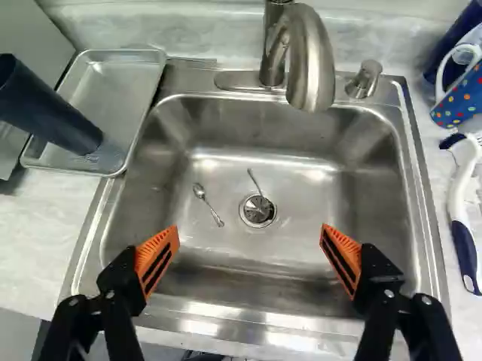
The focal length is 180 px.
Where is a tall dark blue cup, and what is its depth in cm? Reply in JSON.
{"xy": [49, 110], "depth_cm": 26.7}
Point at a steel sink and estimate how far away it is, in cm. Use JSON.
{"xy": [301, 180], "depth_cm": 55.7}
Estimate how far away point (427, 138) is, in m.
0.361
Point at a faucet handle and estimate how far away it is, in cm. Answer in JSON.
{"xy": [365, 78], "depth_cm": 35.9}
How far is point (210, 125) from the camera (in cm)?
48.9
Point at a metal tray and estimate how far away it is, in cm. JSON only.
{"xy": [116, 78], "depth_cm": 43.2}
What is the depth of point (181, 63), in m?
0.441
